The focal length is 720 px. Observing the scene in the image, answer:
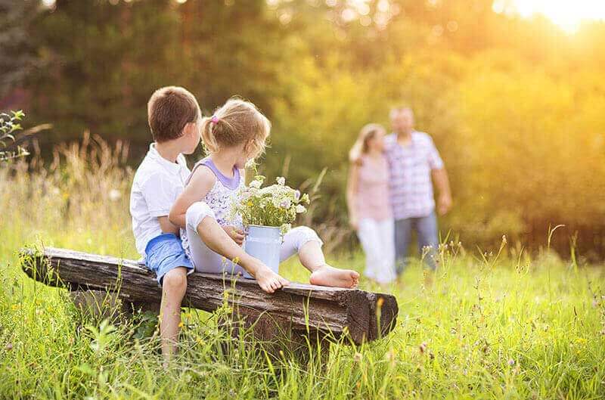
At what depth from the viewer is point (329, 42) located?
19672 mm

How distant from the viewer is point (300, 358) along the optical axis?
3.32 meters

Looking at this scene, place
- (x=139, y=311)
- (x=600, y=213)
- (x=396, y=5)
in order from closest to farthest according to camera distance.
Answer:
1. (x=139, y=311)
2. (x=600, y=213)
3. (x=396, y=5)

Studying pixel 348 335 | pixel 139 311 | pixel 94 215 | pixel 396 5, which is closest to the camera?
pixel 348 335

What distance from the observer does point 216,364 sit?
297 centimetres

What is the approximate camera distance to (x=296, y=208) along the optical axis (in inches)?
138

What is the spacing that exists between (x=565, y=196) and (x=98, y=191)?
8.18 meters

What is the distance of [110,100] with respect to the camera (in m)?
14.6

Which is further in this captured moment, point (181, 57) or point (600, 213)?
point (181, 57)

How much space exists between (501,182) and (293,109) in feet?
17.1

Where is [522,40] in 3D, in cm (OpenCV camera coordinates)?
(627, -454, 2050)

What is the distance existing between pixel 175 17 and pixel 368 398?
13.1m

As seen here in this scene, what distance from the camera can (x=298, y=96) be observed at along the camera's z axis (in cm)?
1348

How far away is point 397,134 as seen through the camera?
25.5 ft

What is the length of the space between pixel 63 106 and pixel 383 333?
41.0ft

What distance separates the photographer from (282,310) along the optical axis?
3232 millimetres

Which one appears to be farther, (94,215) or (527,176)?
(527,176)

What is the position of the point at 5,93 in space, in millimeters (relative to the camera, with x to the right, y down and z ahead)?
(-6048, -2172, 14680)

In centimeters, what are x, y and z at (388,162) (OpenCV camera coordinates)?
(94, -41, 788)

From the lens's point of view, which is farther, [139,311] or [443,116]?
[443,116]

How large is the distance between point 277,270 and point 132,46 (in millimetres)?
12268

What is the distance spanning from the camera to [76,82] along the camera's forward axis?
48.7 feet

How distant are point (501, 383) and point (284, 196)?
131 centimetres
